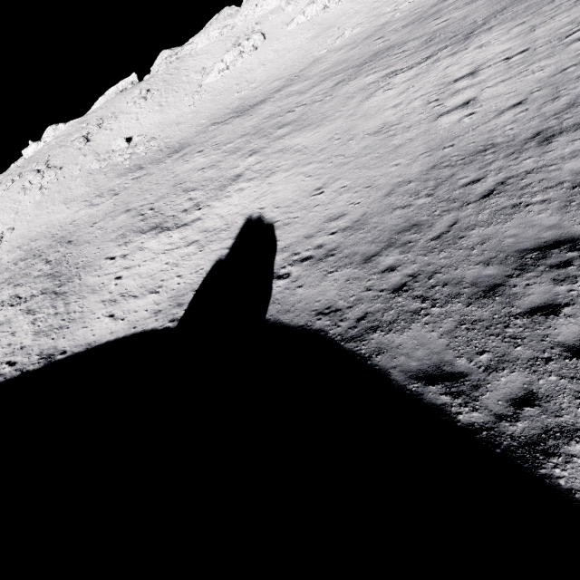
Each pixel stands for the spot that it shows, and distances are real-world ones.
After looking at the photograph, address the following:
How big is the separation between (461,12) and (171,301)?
105 feet

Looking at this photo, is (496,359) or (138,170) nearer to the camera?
(496,359)

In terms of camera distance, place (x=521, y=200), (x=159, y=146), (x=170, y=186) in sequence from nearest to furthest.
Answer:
(x=521, y=200) → (x=170, y=186) → (x=159, y=146)

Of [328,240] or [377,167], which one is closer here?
[328,240]

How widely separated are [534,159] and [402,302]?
20.2 ft

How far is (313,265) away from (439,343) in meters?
6.42

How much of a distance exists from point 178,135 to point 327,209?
37562 millimetres

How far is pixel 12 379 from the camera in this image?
15938 mm

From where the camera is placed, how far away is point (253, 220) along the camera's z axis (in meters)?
18.0

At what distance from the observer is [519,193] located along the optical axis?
8.23 m

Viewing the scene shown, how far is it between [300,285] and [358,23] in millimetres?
47056

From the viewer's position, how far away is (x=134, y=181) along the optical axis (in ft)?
114

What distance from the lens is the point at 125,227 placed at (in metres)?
25.5

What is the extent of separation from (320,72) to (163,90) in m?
32.1

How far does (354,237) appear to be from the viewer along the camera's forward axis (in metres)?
11.7

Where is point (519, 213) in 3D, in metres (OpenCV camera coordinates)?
(6.14, -2.05, 7.75)

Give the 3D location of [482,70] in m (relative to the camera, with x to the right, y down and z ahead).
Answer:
(9.65, -11.02, 14.54)

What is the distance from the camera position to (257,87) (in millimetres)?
42469

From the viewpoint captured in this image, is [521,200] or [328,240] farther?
[328,240]

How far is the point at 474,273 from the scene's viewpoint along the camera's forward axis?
23.9 ft

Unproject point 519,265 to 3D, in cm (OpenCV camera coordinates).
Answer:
(532, -58, 672)

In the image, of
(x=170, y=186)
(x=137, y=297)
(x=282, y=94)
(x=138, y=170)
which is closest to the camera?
(x=137, y=297)

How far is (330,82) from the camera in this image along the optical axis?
27906 millimetres
